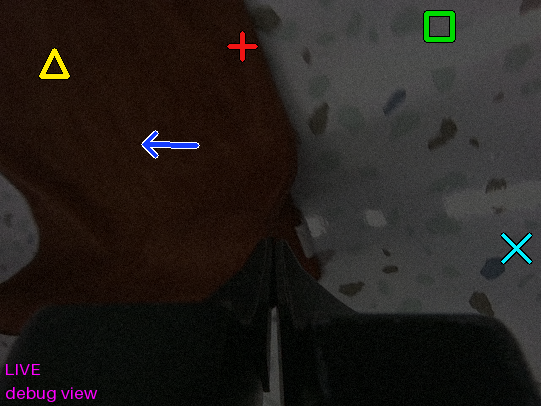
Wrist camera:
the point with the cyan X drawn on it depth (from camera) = 19.5 cm.
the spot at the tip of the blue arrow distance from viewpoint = 25.5 cm.
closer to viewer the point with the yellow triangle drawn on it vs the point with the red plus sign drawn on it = The point with the red plus sign drawn on it.
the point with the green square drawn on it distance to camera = 17.7 cm.
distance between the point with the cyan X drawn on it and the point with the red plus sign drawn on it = 20.8 cm.
